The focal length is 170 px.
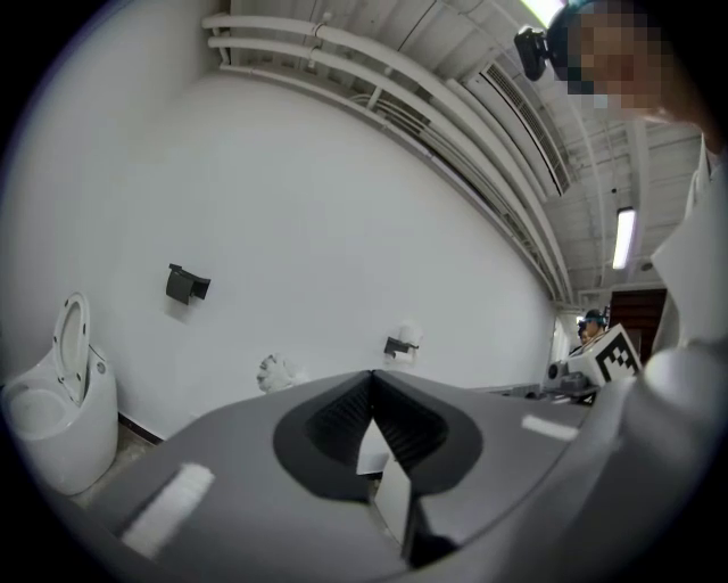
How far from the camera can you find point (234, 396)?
0.632m

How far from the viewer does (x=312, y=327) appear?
2.647 feet

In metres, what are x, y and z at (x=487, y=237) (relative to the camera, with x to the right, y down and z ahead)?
(1.212, -0.524, 1.469)

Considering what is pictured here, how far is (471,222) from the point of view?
1.367m

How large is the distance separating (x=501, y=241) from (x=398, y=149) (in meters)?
1.472

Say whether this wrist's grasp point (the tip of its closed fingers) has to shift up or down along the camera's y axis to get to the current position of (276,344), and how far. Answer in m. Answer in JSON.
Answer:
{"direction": "down", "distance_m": 0.204}

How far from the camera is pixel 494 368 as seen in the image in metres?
1.451

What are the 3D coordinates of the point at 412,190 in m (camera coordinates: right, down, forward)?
(0.328, -0.702, 1.096)

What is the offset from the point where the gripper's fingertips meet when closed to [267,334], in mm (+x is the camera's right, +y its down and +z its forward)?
(-464, 153, 613)

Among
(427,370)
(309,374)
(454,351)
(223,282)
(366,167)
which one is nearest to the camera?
(223,282)

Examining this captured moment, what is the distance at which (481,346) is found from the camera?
1347 mm

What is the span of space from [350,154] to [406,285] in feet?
2.978

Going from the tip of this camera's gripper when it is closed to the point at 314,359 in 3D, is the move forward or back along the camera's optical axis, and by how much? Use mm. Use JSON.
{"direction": "forward", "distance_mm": 692}

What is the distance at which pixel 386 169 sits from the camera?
1.020m

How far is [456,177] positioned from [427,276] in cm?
93.1

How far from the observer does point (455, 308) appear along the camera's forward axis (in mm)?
1205

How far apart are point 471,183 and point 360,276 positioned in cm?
145.4

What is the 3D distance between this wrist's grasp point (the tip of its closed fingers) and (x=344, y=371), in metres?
0.850

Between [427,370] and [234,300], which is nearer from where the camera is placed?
[234,300]

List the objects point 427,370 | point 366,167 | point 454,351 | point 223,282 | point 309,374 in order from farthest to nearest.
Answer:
point 454,351 > point 427,370 > point 366,167 > point 309,374 > point 223,282

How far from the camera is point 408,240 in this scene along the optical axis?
1053mm

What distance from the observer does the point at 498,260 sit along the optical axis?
154.4 cm

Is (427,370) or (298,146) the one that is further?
(427,370)

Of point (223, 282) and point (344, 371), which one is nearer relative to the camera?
point (223, 282)

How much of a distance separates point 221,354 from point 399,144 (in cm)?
177.7

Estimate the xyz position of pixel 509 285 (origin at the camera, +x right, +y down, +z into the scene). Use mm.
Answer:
(1625, -52, 1623)

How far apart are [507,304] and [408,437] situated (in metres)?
2.182
